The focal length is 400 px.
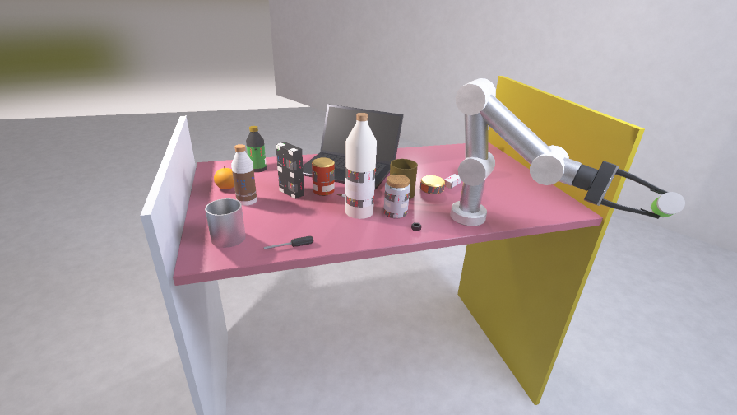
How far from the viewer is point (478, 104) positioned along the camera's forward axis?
1.05 meters

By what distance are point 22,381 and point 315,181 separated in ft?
5.36

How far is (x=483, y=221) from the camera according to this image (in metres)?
1.22

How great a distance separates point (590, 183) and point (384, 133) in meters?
0.78

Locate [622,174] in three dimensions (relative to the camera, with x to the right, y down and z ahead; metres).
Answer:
(0.628, -0.083, 0.993)

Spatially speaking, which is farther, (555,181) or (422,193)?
(422,193)

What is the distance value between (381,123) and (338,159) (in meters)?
0.22

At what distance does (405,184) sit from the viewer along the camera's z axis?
3.861 feet

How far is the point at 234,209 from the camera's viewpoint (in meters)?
1.11

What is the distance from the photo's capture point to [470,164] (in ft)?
3.70

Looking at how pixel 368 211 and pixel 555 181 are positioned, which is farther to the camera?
pixel 368 211

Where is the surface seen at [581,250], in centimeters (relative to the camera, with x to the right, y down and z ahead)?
(73.5, 14.9, 138.7)

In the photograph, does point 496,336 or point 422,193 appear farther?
point 496,336

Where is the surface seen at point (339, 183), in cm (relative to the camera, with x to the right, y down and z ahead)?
(-10.4, -8.7, 143.3)

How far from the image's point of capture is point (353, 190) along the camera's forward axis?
46.50 inches

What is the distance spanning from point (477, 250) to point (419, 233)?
1.01 m

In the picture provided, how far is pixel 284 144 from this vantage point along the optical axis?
1.29m

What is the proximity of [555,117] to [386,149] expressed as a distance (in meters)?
0.62

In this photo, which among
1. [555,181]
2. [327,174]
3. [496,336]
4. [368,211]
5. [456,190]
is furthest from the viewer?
[496,336]

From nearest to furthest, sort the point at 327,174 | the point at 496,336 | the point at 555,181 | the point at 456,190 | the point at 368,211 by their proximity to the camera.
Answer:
the point at 555,181, the point at 368,211, the point at 327,174, the point at 456,190, the point at 496,336

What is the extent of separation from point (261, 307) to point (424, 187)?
1.28m

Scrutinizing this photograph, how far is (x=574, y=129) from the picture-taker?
4.457 feet

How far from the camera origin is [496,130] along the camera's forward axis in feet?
3.54
